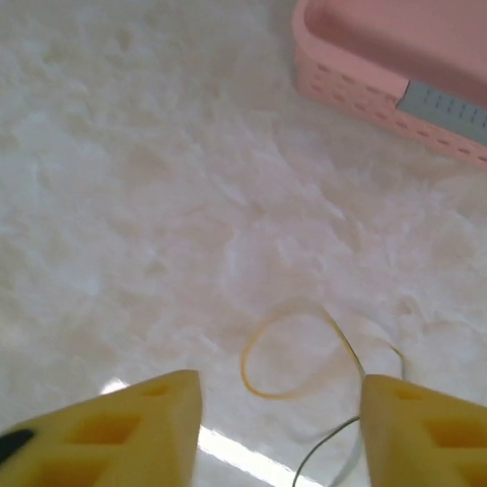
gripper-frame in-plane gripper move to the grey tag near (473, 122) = 9.4 centimetres right, then 4.2 centimetres up.
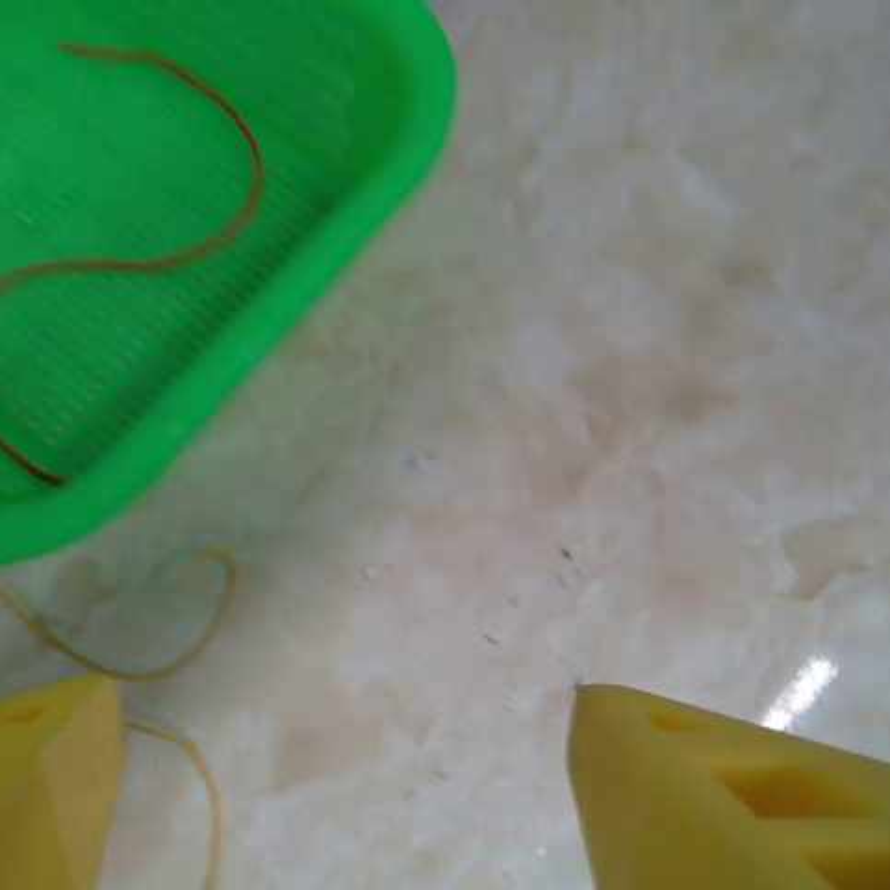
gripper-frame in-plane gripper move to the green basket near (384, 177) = 1.2 centimetres right, then 4.7 centimetres up.
